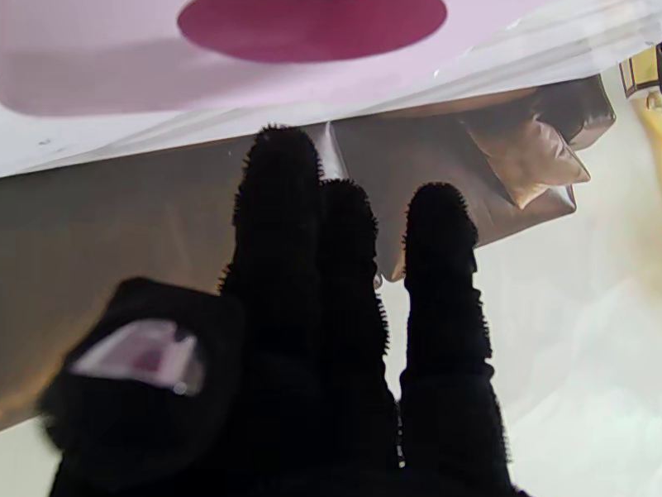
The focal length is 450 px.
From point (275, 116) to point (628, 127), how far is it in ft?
2.336

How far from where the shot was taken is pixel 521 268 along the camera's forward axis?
24.02 inches

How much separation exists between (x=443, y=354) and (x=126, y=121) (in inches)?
11.71

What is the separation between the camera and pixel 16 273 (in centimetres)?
34.2

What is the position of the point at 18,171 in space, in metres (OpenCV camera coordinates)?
(-0.243, -0.060, 0.347)

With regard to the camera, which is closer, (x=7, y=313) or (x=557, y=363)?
(x=7, y=313)

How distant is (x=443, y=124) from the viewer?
601 mm

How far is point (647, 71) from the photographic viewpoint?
2.666ft

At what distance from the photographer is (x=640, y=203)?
788mm

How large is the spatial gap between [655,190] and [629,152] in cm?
8.9

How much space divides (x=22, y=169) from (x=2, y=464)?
0.214 metres

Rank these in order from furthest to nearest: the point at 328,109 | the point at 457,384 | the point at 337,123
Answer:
the point at 337,123 > the point at 328,109 > the point at 457,384

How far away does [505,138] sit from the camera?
2.178 ft

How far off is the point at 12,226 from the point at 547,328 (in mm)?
608

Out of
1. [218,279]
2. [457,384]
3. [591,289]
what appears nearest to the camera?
[457,384]

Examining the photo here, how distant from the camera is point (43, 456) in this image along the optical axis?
0.324 metres

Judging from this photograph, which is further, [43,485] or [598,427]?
[598,427]

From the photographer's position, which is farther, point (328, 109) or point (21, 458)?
point (328, 109)

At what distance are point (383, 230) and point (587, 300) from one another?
1.185 ft

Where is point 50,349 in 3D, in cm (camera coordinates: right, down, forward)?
(-21.2, 7.6, 34.0)

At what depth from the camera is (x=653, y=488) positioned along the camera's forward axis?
630mm

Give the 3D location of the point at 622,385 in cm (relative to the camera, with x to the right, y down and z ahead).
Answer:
(42.0, 19.7, 65.1)

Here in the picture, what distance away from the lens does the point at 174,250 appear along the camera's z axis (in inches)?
15.70
